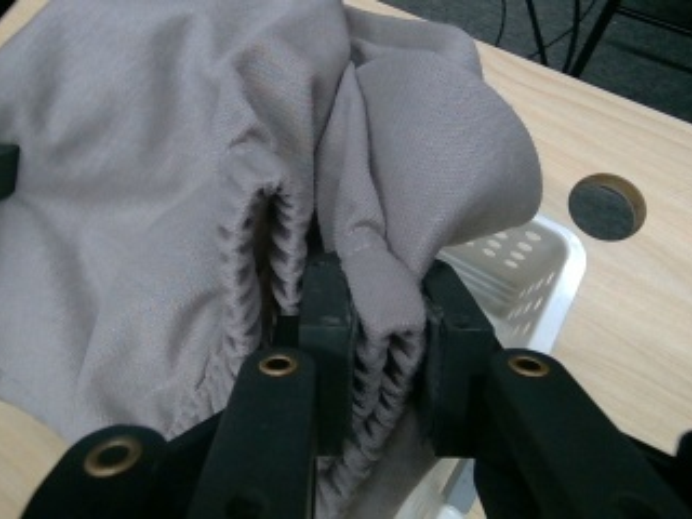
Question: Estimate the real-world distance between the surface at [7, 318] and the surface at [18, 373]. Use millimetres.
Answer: 19 millimetres or so.

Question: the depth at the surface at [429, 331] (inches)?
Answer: I'd estimate 3.4 inches.

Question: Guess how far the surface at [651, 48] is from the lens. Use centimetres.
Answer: The camera is 116.6 centimetres from the surface at [651, 48].

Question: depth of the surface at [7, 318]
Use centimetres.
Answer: Roughly 15.8 centimetres from the viewpoint.

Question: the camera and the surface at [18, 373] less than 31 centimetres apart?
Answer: Yes.

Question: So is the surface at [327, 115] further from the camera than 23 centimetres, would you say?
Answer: No.

